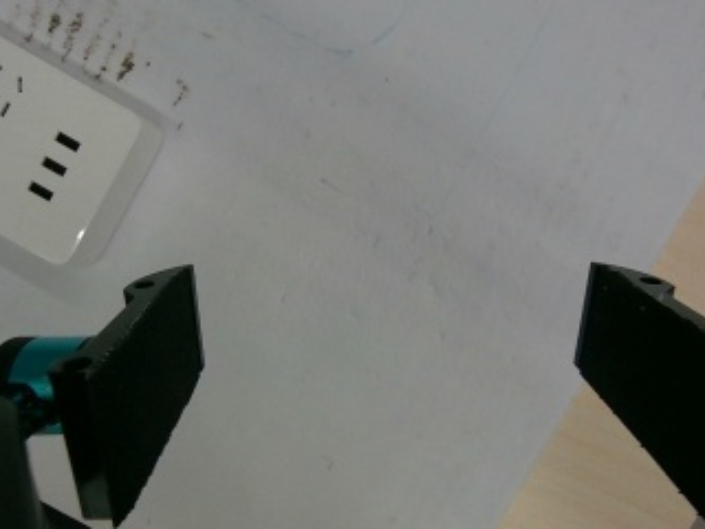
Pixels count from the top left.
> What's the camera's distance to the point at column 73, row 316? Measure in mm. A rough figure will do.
Approximately 263 mm.
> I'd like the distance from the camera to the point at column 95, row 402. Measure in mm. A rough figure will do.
Approximately 63 mm.
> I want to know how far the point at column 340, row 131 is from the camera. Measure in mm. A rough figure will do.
Approximately 265 mm.
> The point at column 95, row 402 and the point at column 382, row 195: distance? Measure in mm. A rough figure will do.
Approximately 218 mm.
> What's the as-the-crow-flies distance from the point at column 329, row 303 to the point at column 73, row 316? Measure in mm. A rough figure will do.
Approximately 144 mm.
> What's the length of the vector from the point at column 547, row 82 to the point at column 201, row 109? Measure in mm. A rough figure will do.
Approximately 193 mm.
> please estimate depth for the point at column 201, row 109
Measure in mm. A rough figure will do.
Approximately 261 mm.
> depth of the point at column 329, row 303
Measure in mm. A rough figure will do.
Approximately 268 mm.
